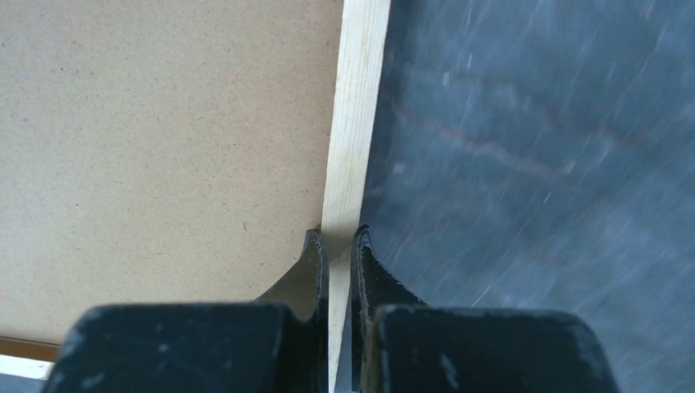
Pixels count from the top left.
**camera to the surface at x=424, y=270 distance pls
[meters] Answer in JSON.**
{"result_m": 0.170}

**Compute the depth of the surface at x=609, y=162 in camera coordinates. [meters] Answer in JSON.**
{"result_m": 0.143}

**From where this photo was taken, how far away is the surface at x=374, y=48 in meters? Answer in JSON.**
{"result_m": 0.120}

**From the surface at x=657, y=65, how far is the surface at x=397, y=17 in meters? Answer in JSON.**
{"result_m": 0.097}

**Is the surface at x=657, y=65 at less than 0.08 m from the camera? Answer in JSON.**
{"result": false}

